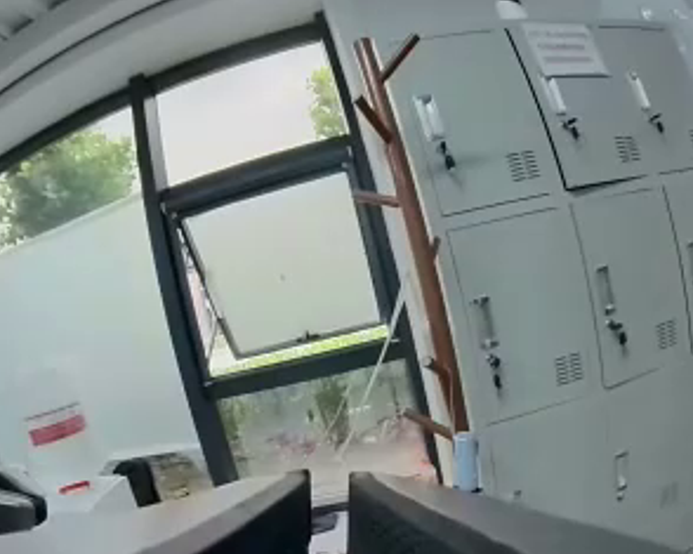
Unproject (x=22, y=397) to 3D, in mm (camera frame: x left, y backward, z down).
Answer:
(1126, -923, 410)

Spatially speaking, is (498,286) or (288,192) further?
(288,192)

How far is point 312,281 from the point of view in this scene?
1.642 meters

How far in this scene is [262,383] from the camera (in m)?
1.476

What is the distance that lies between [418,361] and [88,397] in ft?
5.393

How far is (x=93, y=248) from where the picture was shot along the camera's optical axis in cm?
154.9

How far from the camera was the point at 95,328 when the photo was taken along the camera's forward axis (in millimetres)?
1520

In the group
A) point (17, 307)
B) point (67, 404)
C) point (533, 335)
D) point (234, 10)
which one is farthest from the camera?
point (17, 307)

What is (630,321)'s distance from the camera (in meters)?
0.723

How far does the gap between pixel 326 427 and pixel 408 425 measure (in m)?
0.398

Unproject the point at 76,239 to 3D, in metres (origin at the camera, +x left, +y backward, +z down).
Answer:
(1.390, -1.559, -0.212)

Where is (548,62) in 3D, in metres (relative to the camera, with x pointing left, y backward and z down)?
(-0.493, -0.746, -0.523)

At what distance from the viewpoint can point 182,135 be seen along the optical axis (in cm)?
165.6

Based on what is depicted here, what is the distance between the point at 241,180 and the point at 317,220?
1.250ft

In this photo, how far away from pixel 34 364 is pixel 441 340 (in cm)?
215.2

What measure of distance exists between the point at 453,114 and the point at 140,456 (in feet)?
6.287

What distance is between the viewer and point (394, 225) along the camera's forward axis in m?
1.255

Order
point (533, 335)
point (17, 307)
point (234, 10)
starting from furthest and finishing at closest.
point (17, 307) → point (234, 10) → point (533, 335)

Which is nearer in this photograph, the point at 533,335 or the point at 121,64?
the point at 533,335

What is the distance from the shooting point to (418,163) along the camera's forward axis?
754 millimetres

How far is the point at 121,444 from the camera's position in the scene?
4.880 feet

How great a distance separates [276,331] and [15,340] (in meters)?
1.569

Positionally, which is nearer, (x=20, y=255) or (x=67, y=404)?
(x=67, y=404)
